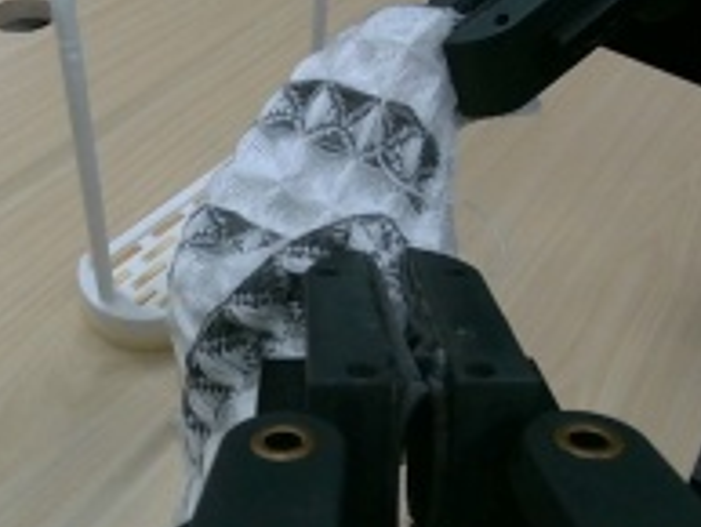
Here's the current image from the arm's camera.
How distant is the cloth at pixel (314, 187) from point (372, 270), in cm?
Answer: 3.3 cm
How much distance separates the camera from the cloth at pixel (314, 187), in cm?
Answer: 13.6 cm
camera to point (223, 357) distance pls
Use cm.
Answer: 11.8 cm
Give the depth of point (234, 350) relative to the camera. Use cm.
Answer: 11.8 cm
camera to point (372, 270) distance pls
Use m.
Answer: 0.108 m
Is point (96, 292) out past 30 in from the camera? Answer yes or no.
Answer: no
